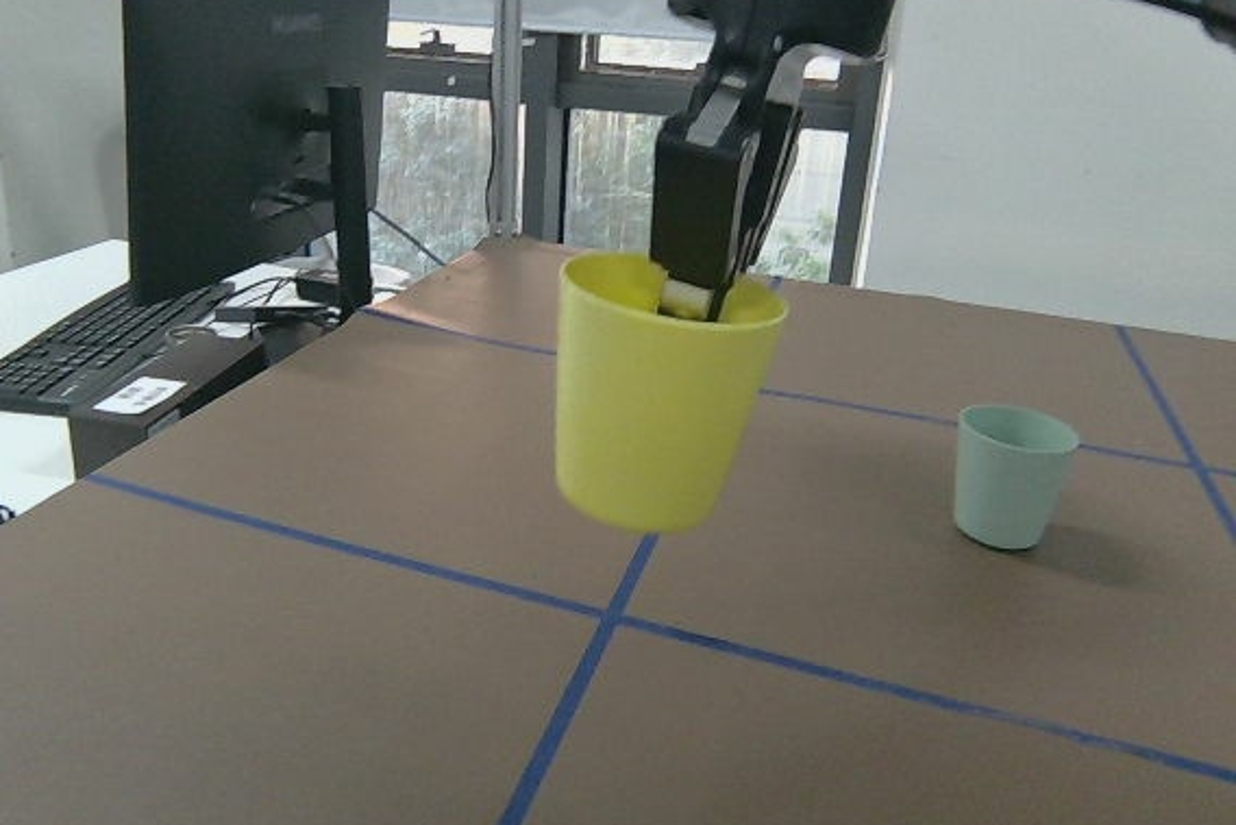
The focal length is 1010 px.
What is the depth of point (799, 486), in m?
0.78
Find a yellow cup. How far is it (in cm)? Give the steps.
Location: (658, 392)
Edge pixels: (558, 376), (747, 416)
Size in pixels = sqrt((747 - 558)^2 + (416 - 376)^2) = 193 px
True size ≈ 7.0 cm
Depth = focal length * true size / size in pixels = 1010 * 7.0 / 193 = 36.6 cm
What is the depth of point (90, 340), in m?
1.18
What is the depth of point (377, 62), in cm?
128.7
